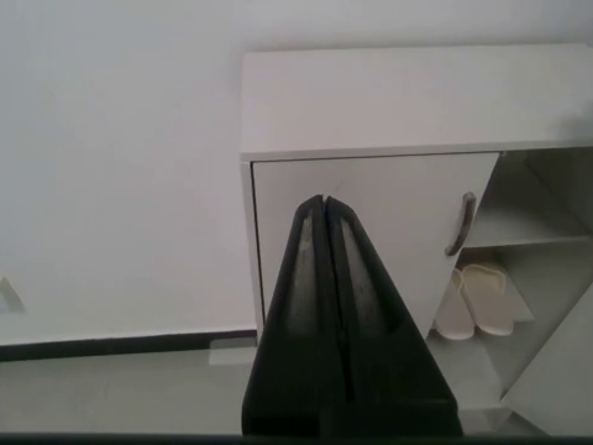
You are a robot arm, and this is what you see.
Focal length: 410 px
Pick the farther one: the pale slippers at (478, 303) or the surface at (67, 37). the pale slippers at (478, 303)
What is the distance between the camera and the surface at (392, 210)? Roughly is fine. around 0.42 m
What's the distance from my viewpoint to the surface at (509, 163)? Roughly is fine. around 0.72 m
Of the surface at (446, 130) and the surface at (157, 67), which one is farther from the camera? the surface at (157, 67)
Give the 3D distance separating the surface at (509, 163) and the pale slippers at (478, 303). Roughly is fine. around 0.26 m
